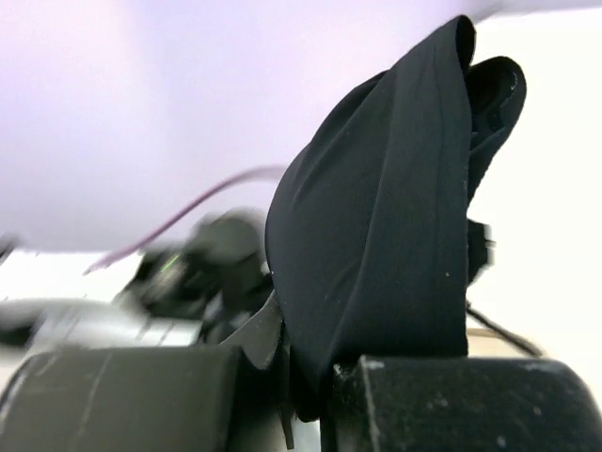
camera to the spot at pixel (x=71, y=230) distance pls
66.2cm
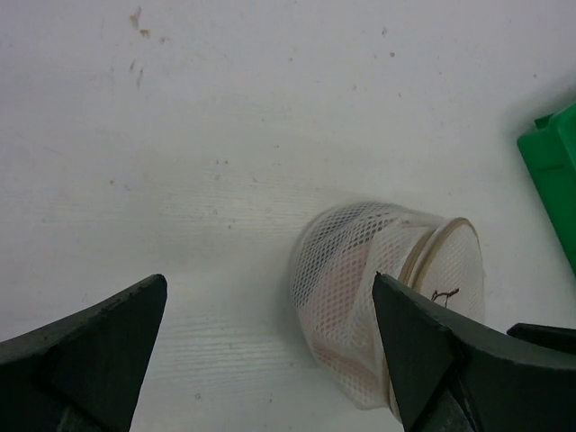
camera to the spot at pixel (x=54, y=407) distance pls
7.4cm
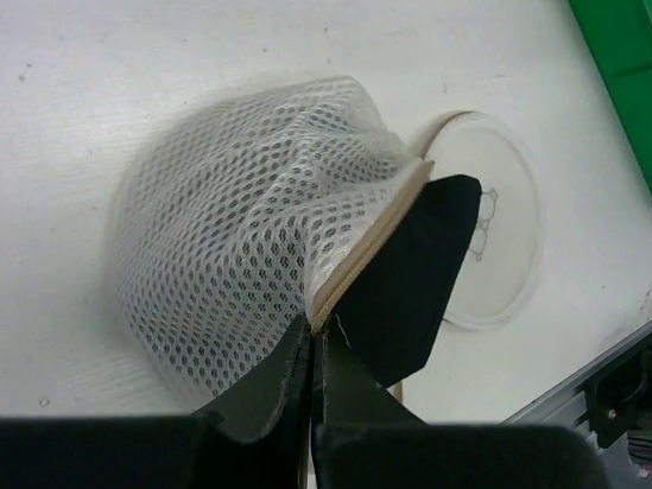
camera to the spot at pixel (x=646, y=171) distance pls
46.1cm
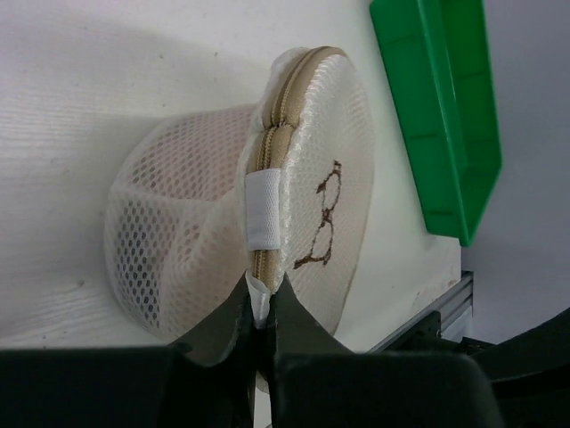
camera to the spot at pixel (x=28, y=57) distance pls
17.2cm
